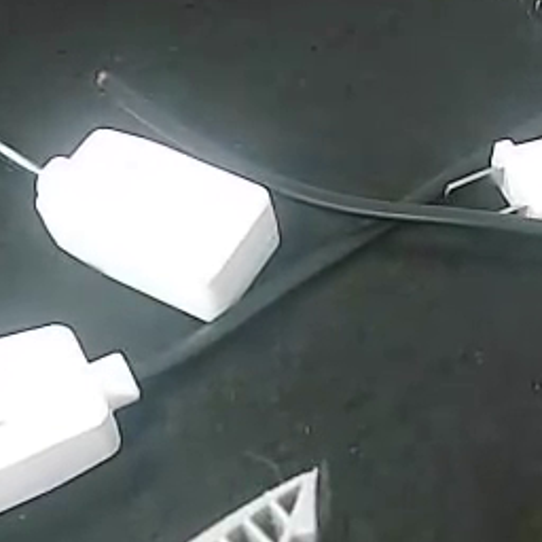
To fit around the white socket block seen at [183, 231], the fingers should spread 3.2 centimeters.
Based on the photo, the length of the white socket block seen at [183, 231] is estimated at 5.4 centimeters.
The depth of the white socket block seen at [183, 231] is 21.1 centimeters.
